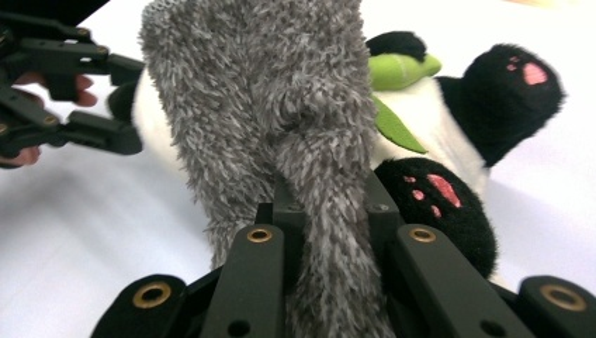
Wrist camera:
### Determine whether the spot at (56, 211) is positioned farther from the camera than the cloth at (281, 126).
yes

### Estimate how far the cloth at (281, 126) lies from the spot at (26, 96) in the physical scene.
19.5 cm

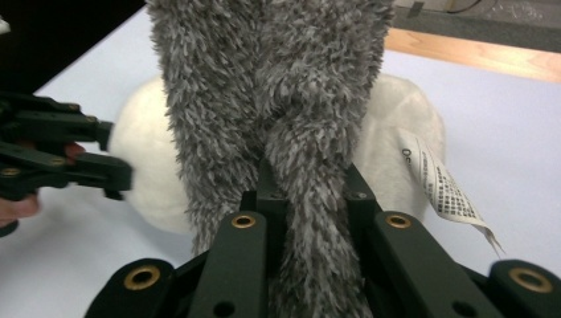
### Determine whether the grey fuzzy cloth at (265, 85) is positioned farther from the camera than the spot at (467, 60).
no

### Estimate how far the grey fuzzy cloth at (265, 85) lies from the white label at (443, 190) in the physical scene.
7.0 cm

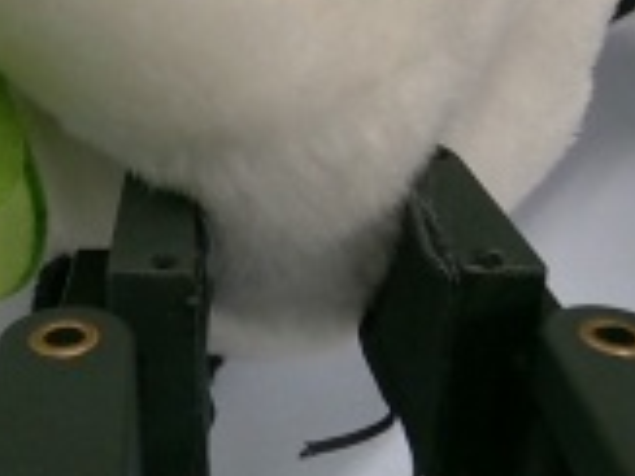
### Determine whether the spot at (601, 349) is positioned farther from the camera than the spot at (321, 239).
no

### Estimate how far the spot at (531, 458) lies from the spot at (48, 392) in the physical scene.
4.3 cm

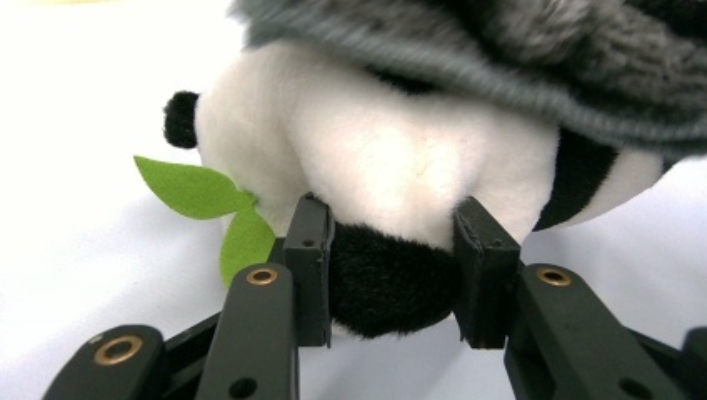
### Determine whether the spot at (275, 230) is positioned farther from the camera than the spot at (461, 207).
yes

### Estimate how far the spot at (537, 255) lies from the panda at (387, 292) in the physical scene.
17.3 cm

